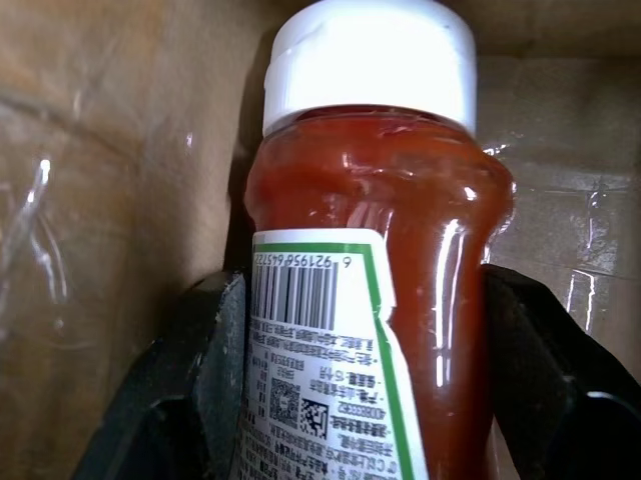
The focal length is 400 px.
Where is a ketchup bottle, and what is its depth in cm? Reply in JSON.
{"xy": [371, 251], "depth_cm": 7.2}
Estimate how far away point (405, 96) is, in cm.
7.8
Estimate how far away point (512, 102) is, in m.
0.11
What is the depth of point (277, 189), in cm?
7.9
